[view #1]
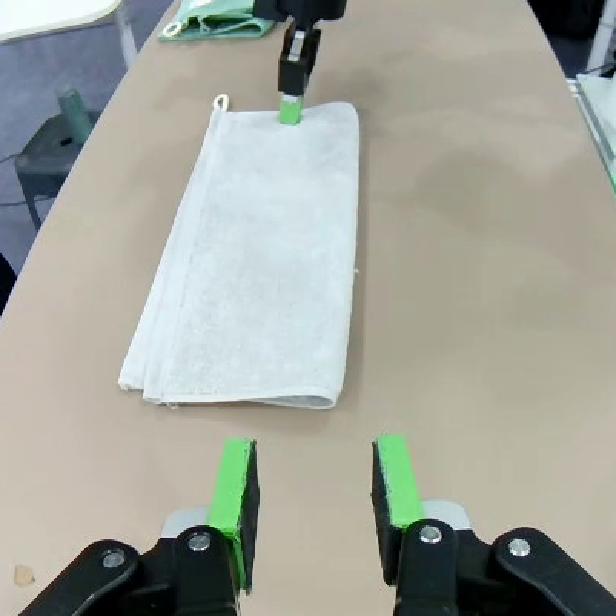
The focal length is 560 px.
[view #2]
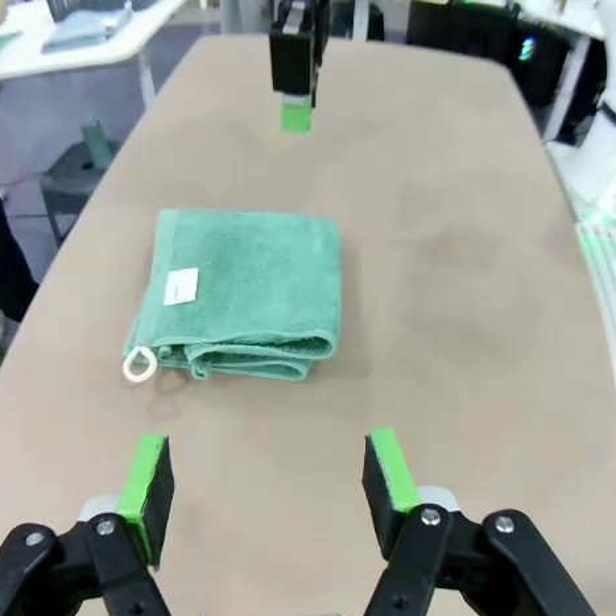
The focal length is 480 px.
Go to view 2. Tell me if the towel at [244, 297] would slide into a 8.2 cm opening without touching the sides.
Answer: no
